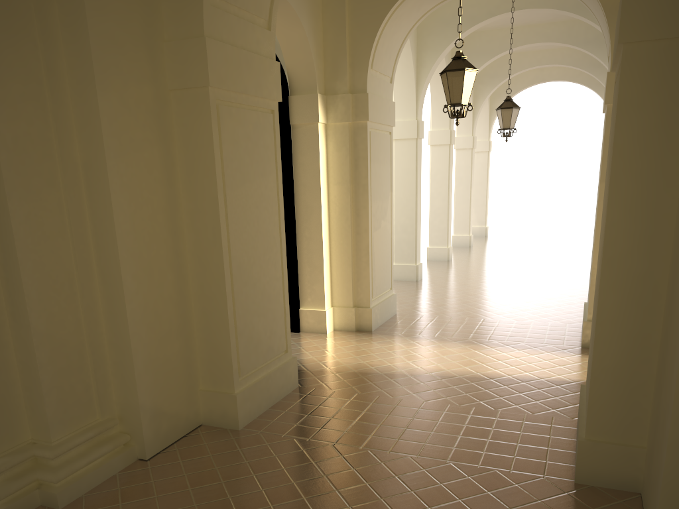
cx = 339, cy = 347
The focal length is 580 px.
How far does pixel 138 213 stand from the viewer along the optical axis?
5.48m

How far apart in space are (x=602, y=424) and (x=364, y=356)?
4497mm

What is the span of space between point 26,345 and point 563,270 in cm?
1468

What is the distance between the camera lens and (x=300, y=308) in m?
10.5

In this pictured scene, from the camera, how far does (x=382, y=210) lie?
34.8ft

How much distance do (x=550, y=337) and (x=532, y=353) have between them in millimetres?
1087

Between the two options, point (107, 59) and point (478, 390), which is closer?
point (107, 59)

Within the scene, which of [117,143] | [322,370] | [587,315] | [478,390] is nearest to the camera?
[117,143]

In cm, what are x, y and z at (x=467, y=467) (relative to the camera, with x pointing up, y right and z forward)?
(-115, 122, 555)

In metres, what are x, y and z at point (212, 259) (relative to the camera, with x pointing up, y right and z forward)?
(0.92, -1.33, 6.10)

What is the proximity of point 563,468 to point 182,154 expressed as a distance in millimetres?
4853

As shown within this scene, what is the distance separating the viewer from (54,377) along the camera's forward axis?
5.16 meters

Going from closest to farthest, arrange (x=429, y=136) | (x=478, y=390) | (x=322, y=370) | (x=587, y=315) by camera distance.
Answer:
1. (x=478, y=390)
2. (x=322, y=370)
3. (x=587, y=315)
4. (x=429, y=136)

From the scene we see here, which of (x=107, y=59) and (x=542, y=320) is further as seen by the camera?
(x=542, y=320)

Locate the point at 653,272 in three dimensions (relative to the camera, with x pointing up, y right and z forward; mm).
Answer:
(590, 2466, 4562)

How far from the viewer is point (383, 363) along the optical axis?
870 cm

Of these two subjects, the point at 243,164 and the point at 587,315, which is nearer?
the point at 243,164

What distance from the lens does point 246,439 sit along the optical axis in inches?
247

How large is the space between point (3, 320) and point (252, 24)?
3941mm

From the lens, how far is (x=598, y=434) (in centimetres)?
507

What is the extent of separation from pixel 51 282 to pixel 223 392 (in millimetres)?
2183

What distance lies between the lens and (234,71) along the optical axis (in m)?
5.89

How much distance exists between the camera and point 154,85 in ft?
18.2
